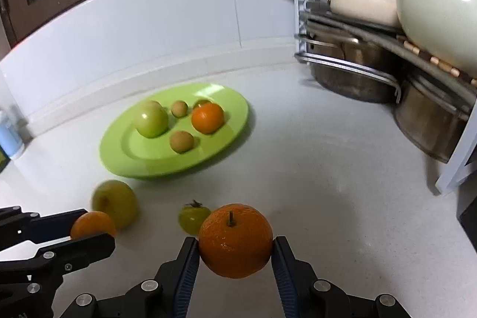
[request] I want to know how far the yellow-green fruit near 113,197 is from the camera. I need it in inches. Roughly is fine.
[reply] About 7 inches from the camera.
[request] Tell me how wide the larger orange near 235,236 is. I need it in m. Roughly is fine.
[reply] Best guess: 0.04 meters.
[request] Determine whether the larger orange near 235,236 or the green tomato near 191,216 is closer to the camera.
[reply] The larger orange is closer to the camera.
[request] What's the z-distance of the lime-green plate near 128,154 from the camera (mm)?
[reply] It's roughly 280 millimeters from the lens.
